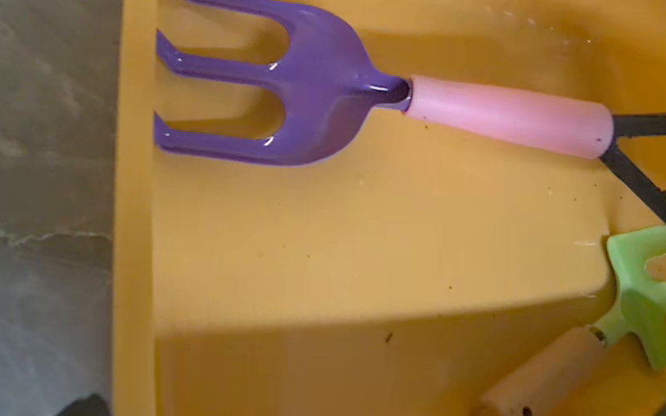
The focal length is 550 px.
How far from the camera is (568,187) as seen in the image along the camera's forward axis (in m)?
0.320

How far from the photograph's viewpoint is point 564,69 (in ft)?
1.095

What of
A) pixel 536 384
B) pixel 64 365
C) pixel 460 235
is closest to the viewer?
pixel 64 365

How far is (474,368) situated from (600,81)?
0.667ft

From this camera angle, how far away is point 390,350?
23.6cm

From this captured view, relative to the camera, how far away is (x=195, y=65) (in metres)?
0.206

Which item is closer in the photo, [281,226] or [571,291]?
[281,226]

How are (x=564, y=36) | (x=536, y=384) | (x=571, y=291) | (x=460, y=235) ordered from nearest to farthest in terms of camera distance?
1. (x=536, y=384)
2. (x=460, y=235)
3. (x=571, y=291)
4. (x=564, y=36)

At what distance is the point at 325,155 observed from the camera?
219mm

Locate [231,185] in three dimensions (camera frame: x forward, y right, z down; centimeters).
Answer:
(21.3, -3.8, -0.9)

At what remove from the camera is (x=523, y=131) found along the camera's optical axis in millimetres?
214

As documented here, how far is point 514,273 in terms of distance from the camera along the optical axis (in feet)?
0.926

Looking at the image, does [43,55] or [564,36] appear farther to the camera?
[564,36]

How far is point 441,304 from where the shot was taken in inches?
10.02

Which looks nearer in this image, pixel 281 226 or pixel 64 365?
pixel 64 365

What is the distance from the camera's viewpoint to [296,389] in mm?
213

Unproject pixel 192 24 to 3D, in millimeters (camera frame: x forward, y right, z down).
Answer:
(215, -56, -70)

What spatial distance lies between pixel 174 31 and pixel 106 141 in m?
0.048

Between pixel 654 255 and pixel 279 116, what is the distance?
0.239 metres

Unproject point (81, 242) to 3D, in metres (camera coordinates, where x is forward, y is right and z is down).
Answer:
(0.188, -0.081, 0.009)

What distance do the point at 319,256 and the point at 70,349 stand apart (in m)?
0.091

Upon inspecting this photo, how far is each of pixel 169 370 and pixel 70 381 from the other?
0.029m

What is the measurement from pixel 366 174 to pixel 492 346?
97 mm
